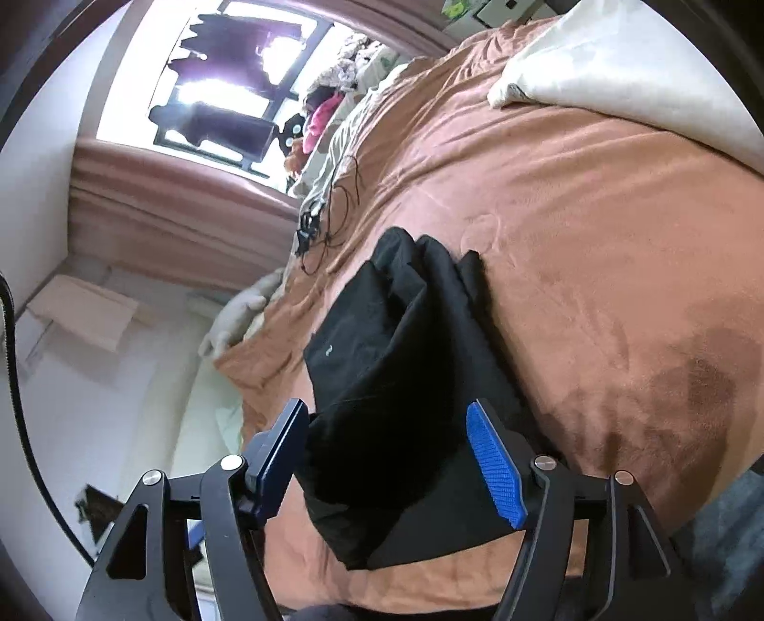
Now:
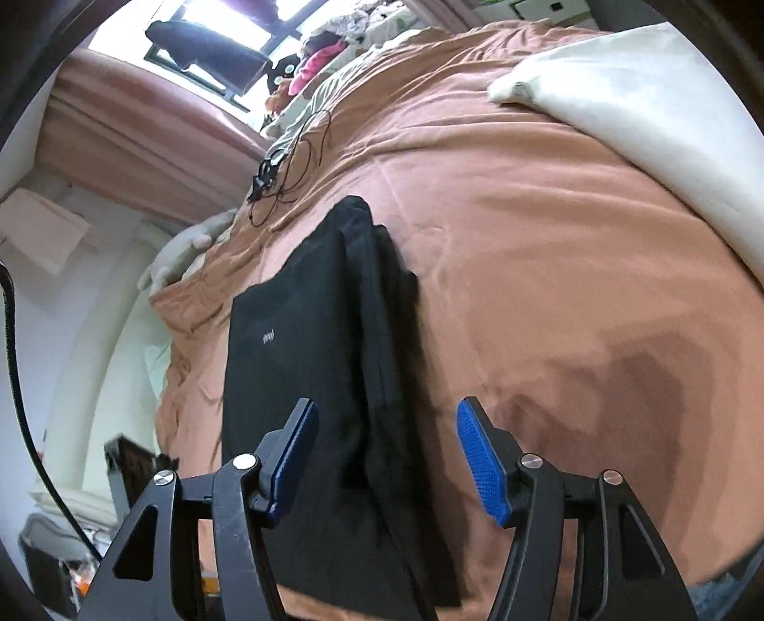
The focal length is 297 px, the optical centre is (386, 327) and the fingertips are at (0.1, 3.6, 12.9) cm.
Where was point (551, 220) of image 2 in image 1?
[573, 175]
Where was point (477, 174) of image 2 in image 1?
[504, 165]
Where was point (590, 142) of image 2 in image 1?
[576, 112]
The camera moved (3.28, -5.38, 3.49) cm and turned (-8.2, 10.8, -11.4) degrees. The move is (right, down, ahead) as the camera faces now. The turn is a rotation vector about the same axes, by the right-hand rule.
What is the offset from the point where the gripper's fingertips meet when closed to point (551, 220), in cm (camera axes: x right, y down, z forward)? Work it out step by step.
Match in image 1: (573, 175)
Lens distortion: too large to triangulate
Depth by eye ≈ 16.2 cm
Right of the camera ≈ 10.8 cm
Down from the camera ≈ -7.0 cm
Offset = (right, down, depth) - fingertips = (10.8, -7.0, 16.2) - (0.1, 3.6, 12.9) = (10.7, -10.6, 3.3) cm
Between the fingers? no
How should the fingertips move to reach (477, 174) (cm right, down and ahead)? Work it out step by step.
Match in image 1: (504, 165)
Lens distortion: too large to triangulate
Depth by eye ≈ 23.2 cm
Right of the camera ≈ 8.2 cm
Down from the camera ≈ -13.7 cm
Offset = (right, down, depth) - fingertips = (8.2, -13.7, 23.2) - (0.1, 3.6, 12.9) = (8.1, -17.3, 10.3) cm
Between the fingers? no
